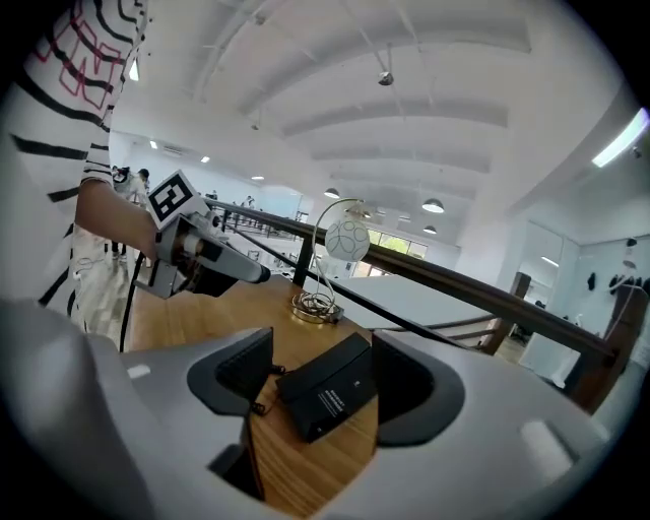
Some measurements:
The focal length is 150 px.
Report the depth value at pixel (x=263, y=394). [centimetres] Maybe 22.1cm.
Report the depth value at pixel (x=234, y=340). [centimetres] Maybe 6.4cm.
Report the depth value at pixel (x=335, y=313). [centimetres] Maybe 53.9cm.
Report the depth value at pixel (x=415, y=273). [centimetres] Maybe 49.3cm.
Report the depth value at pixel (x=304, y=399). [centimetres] Maybe 21.2cm.
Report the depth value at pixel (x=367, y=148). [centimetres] Maybe 384.3cm.
